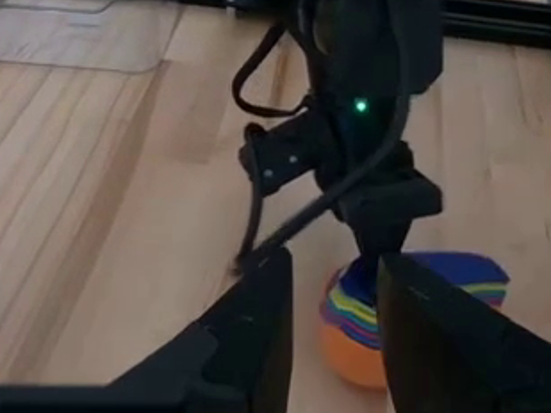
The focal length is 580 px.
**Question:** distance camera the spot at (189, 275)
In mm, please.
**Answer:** ~492 mm

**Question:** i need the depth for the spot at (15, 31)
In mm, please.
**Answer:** ~654 mm

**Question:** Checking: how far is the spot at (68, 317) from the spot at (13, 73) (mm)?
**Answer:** ~331 mm

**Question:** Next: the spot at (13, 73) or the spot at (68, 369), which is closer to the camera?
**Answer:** The spot at (68, 369)

